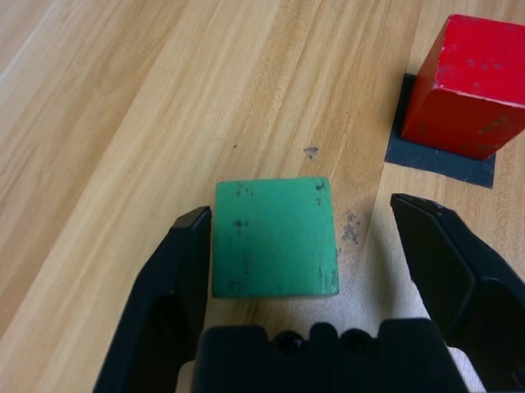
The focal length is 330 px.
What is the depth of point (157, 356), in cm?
7.3
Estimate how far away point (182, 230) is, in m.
0.098
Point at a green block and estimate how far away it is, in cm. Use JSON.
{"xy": [276, 237], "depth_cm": 11.3}
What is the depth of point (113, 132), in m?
0.174
